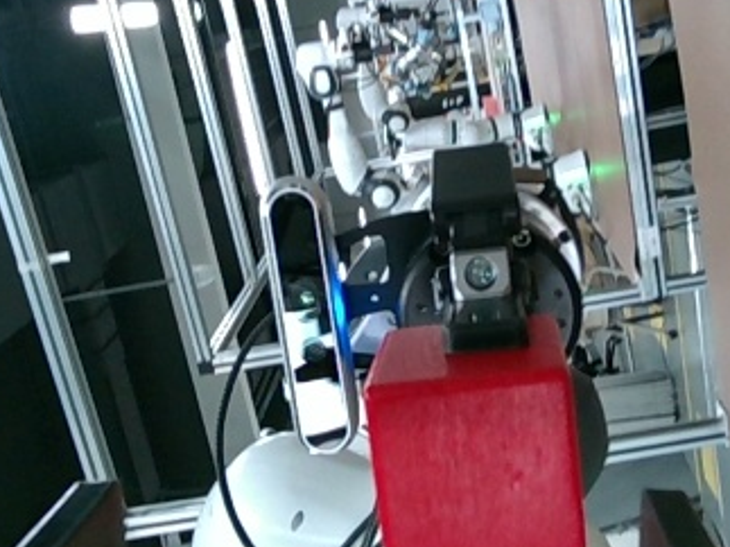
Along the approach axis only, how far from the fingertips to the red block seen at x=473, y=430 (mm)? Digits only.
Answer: 56
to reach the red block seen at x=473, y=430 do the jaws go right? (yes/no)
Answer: Yes.
